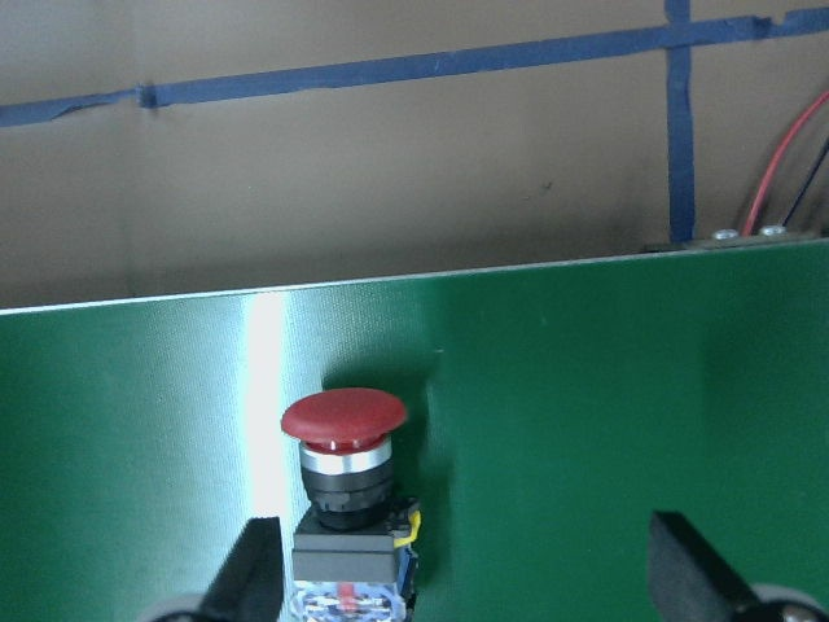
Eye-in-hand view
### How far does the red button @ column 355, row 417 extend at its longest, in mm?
about 38 mm

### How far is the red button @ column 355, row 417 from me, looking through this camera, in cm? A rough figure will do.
about 18 cm

